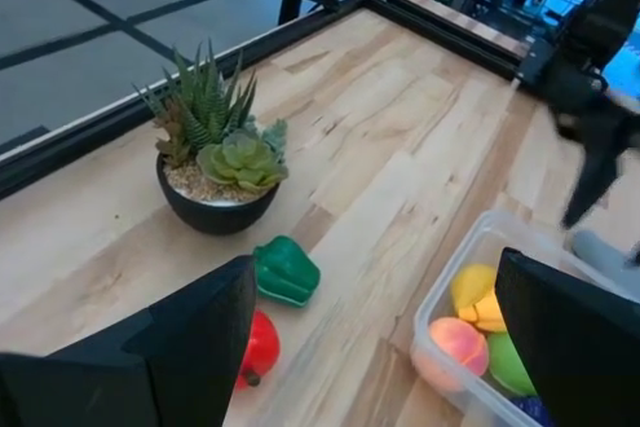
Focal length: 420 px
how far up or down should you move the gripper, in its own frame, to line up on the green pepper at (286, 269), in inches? 4.1 down
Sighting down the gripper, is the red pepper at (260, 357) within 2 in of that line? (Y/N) N
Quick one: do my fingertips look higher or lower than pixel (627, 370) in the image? higher
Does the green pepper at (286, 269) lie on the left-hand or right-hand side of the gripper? left
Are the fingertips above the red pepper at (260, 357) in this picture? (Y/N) Y
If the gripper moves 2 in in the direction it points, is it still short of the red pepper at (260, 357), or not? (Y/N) Y
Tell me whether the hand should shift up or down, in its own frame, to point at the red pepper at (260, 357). down
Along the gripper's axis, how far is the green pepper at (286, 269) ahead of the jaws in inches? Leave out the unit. 7.3
